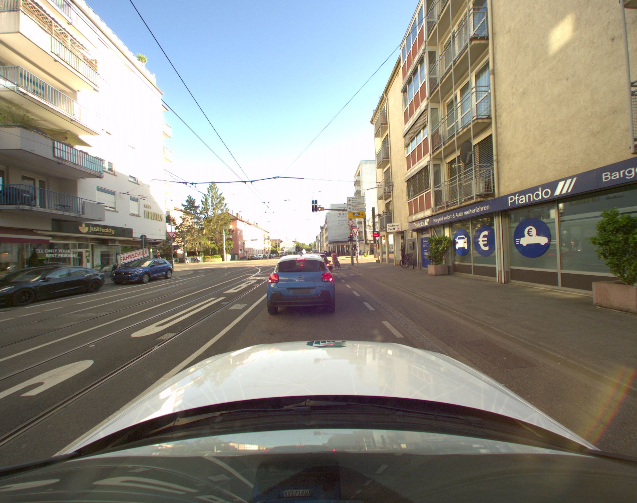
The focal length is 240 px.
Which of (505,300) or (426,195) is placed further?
(426,195)

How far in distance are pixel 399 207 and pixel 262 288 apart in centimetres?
1192

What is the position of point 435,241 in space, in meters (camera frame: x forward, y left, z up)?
(11.39, -5.39, 0.41)

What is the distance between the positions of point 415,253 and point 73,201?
73.0 feet

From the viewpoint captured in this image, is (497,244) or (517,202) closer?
(517,202)

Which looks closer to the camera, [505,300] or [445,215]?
[505,300]

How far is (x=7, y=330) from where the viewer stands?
5.39 metres

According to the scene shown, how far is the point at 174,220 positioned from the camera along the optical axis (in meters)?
59.7

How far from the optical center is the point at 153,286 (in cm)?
1282

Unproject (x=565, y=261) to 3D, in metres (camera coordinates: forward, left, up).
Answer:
(6.35, -6.45, -0.31)

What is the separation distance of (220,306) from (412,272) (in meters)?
9.96

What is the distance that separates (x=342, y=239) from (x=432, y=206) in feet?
205

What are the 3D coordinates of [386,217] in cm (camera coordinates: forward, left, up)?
(1916, -511, 259)

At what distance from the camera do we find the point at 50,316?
264 inches

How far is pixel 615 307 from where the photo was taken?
4517mm

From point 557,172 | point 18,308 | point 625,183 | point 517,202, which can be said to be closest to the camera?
point 625,183

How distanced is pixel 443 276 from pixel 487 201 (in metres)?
3.78

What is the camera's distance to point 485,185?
28.4 feet

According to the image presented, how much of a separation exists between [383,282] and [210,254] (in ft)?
194

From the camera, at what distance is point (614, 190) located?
5806 millimetres

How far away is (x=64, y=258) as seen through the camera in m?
18.1

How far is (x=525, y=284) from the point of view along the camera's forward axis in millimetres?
7447

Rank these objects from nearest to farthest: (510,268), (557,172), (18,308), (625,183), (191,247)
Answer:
(625,183)
(557,172)
(510,268)
(18,308)
(191,247)
